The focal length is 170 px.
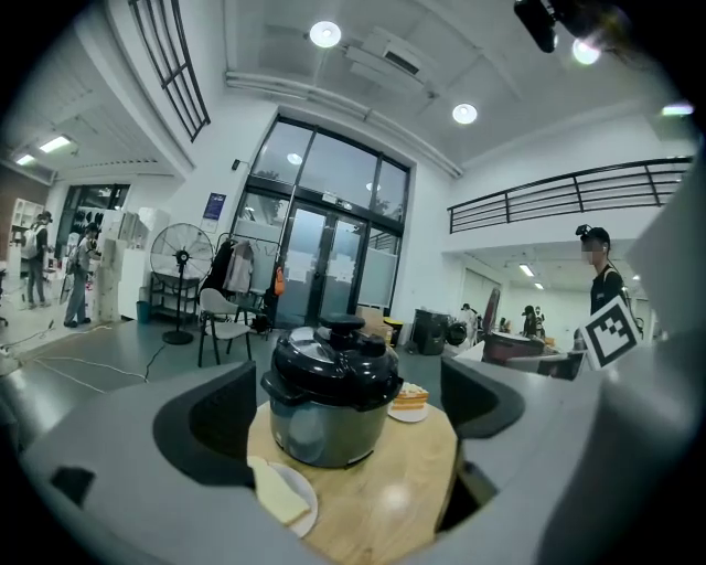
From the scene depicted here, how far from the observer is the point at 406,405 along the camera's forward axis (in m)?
0.42

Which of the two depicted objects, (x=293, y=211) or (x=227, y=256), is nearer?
(x=227, y=256)

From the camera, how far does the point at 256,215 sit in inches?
106.57

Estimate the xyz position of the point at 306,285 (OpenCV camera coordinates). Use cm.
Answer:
(-87.7, 6.8, 310.7)

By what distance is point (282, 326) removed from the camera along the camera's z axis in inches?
117.63

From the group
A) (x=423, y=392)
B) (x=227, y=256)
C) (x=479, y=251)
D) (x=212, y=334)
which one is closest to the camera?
(x=423, y=392)

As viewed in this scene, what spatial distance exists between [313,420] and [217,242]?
9.852 feet

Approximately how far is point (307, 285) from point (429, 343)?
8.627ft

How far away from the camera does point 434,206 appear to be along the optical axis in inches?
153.48

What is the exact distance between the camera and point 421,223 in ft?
12.28

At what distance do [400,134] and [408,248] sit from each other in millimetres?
2806

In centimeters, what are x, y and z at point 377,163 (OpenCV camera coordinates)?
(63.9, -293.4, 360.8)

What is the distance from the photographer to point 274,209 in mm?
2811

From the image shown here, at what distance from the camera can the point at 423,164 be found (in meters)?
3.74

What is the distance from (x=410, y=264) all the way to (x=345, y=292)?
1.60 m

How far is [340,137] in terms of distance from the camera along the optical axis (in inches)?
126.01

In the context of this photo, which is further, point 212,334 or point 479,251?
point 479,251

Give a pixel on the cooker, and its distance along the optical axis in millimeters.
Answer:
(330,402), 199 millimeters
